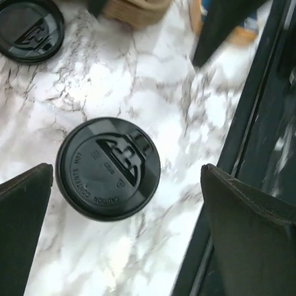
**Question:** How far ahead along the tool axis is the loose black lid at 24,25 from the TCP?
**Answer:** 9.4in

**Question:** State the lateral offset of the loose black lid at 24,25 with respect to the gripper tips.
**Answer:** 5.3in left

